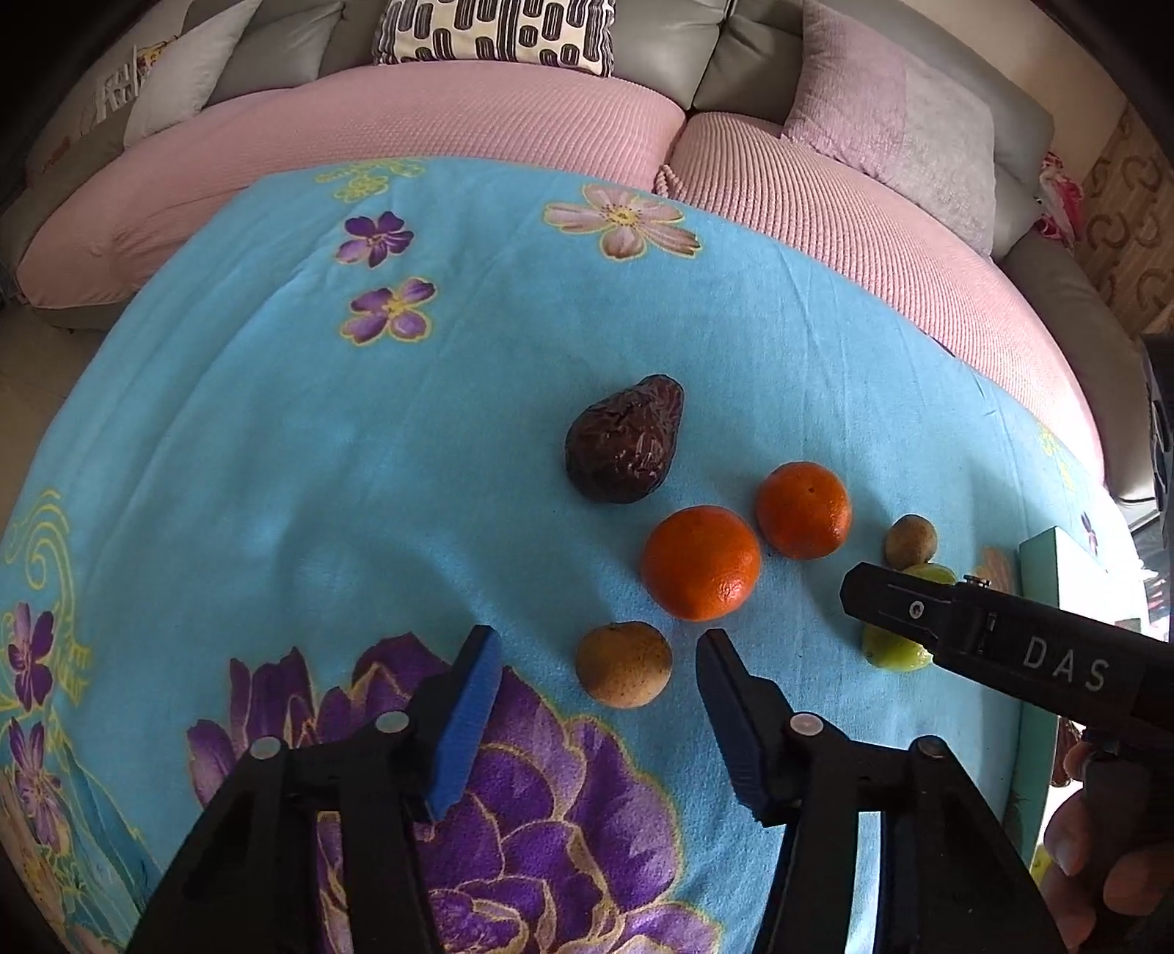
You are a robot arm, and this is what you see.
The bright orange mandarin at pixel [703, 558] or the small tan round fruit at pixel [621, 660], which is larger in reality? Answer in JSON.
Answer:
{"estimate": "bright orange mandarin"}
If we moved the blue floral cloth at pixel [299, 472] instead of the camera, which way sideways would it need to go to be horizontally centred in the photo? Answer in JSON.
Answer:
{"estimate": "right"}
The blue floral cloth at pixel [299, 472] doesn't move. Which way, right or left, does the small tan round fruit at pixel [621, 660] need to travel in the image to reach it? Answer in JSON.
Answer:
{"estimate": "left"}
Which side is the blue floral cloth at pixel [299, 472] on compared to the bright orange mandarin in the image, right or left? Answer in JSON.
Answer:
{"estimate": "left"}
